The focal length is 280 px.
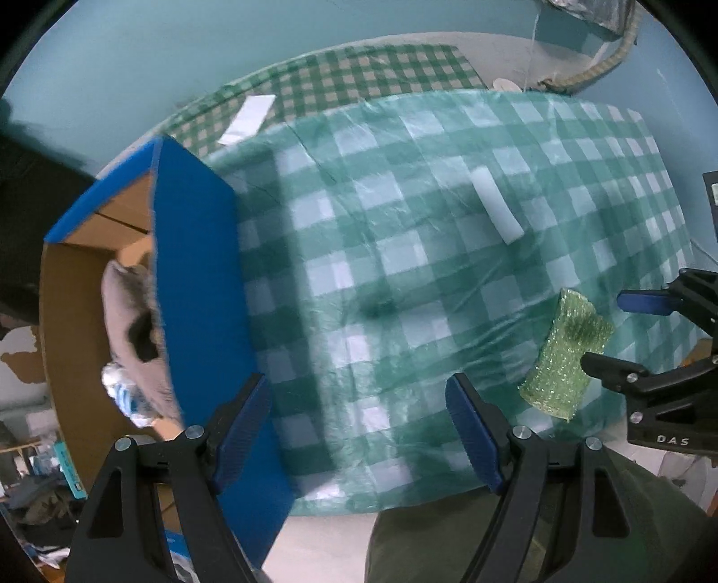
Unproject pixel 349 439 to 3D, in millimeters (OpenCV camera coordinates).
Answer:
(-7, 114, 209)

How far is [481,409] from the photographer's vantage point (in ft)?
0.27

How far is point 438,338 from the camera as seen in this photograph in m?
0.21

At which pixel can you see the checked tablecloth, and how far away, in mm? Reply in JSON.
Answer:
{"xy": [404, 269], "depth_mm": 214}

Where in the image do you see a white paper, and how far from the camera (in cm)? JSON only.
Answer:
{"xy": [247, 119], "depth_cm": 61.0}

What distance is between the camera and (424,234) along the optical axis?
0.21 m

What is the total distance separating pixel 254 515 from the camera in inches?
5.26

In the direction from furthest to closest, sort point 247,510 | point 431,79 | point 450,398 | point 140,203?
point 431,79 → point 140,203 → point 247,510 → point 450,398

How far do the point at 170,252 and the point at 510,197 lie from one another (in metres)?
0.27

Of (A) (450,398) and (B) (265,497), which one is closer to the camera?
(A) (450,398)

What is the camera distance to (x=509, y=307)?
0.20 meters

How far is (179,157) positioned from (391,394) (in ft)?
0.79

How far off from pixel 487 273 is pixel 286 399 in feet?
0.65

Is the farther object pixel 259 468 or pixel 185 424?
pixel 259 468

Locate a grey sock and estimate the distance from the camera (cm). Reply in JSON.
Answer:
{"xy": [128, 314], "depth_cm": 16.2}

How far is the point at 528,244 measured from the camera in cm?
20.4

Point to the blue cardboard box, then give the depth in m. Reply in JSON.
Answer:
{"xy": [198, 278], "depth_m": 0.157}

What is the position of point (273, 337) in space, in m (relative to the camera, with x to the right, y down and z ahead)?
(-0.070, 0.029, 0.221)

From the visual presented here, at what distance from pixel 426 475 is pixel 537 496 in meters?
0.19

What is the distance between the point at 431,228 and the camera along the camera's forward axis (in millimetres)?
214

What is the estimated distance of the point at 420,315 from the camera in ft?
0.69
